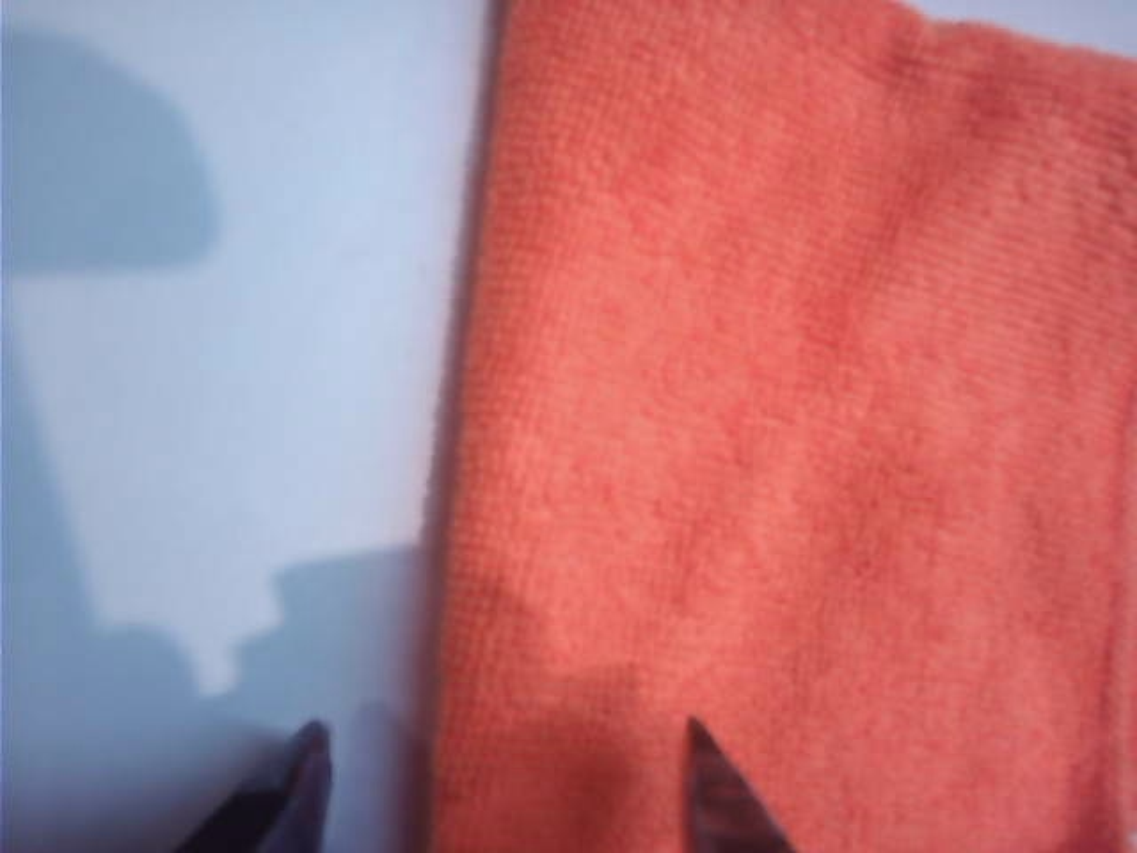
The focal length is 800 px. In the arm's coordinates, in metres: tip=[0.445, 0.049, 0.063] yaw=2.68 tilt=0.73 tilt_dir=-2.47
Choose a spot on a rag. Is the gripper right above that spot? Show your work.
Rag: pixel (802, 443)
Where the gripper would land: (478, 728)
Offset right in the picture: about 0.049 m
Offset up in the picture: about 0.041 m
Picture right, in the arm's axes = (cos(yaw), sin(yaw)) = (cos(2.68), sin(2.68)) = (-0.895, 0.445)
Picture up, in the arm's axes = (-sin(yaw), cos(yaw)) = (-0.445, -0.895)
Move = offset right * picture right + offset up * picture up = 0.049 * (-0.895, 0.445) + 0.041 * (-0.445, -0.895) = (-0.062, -0.015) m
Target = tip + move = (0.445, 0.049) + (-0.062, -0.015) = (0.383, 0.034) m
Distance to move = sqrt((-0.062)^2 + (-0.015)^2) = 0.064 m
Lined up (within 0.02 m)? 0.064 >= 0.02, so no
